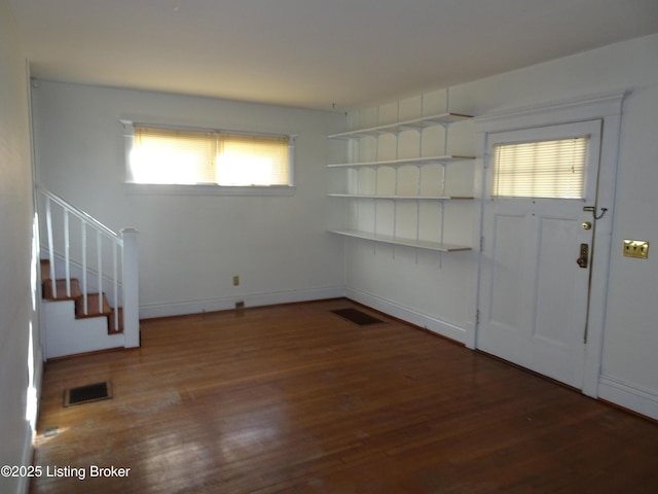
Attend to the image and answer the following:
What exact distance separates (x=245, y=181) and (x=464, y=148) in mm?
2646

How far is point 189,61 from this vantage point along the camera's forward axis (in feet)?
12.0

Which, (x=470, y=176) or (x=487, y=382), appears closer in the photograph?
(x=487, y=382)

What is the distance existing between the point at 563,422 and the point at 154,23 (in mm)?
3700

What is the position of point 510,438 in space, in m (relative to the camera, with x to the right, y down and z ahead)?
(1.11, 1.18, 2.76)

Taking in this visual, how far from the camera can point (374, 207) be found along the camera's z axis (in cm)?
577

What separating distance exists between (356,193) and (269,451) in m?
4.07

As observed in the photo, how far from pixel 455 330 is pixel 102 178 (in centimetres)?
404

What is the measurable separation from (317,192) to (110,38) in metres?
3.32

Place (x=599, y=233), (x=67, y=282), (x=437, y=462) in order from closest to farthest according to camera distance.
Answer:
(x=437, y=462), (x=599, y=233), (x=67, y=282)

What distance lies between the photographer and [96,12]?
2703mm

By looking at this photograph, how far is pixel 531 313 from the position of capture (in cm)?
380

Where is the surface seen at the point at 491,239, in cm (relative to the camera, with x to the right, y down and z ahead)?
(149, -7, 411)

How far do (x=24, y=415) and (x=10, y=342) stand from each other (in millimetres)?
635

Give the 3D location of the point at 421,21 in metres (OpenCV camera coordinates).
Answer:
(0.56, -1.37, 2.74)

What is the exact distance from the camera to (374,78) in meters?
4.13

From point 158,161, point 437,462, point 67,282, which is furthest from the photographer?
point 158,161

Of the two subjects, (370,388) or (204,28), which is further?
(370,388)

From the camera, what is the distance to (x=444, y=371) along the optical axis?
3.81m

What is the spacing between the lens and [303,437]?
2.73m

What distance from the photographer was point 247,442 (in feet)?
8.78

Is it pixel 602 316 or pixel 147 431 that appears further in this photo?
pixel 602 316

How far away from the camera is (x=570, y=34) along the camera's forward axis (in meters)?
2.95
